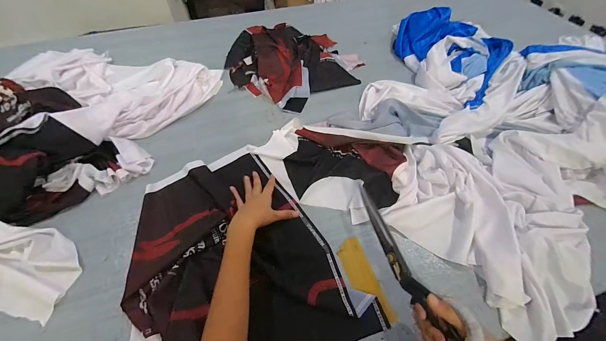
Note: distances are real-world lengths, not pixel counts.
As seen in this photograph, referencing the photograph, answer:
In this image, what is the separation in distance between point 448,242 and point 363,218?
0.17 metres

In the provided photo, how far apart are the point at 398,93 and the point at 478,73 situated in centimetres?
23.8

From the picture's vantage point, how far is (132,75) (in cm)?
75.3

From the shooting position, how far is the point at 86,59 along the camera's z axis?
30.29 inches

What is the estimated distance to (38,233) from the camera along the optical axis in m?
0.48

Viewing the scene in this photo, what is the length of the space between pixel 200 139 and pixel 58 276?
14.30 inches

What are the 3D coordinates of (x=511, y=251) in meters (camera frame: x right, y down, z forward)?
(0.359, 0.140, 0.439)

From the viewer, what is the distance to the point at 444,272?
450 mm

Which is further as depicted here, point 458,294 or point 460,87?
point 460,87

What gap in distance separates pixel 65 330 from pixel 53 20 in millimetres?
1343

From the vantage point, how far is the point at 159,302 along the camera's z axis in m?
0.41

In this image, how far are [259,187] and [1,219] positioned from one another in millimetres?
473

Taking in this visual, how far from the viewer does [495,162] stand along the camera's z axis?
1.864ft

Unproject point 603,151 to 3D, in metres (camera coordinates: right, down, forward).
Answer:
(0.668, -0.042, 0.569)

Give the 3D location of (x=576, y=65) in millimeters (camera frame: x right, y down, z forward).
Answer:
(712, -273, 667)

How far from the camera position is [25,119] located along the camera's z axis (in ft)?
1.82

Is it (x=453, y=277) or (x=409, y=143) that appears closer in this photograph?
(x=453, y=277)

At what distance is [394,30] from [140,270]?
1087mm

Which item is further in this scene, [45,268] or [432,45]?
[432,45]

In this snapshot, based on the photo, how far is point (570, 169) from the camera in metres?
0.57

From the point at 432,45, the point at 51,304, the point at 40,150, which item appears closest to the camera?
the point at 51,304

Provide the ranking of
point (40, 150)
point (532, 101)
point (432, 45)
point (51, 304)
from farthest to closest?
point (432, 45) → point (532, 101) → point (40, 150) → point (51, 304)

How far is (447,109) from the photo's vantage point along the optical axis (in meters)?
0.68
